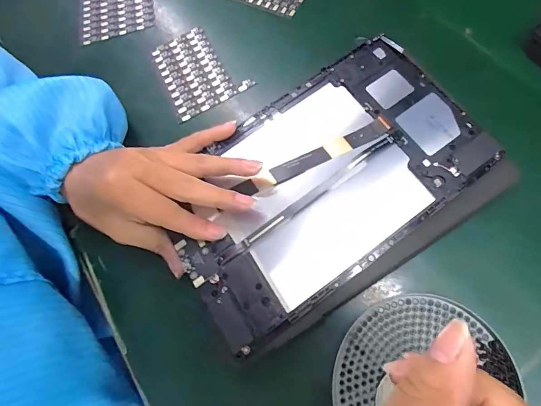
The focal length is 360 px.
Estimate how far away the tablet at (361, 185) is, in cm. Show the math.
Opposite edges: (191, 283), (456, 103)
Actual size ~ 24.4 cm
Size in pixels = sqrt((456 - 191)**2 + (283 - 103)**2) = 320 px
Distance = focal length * actual size / size in pixels = 360 * 24.4 / 320 = 27.4 cm
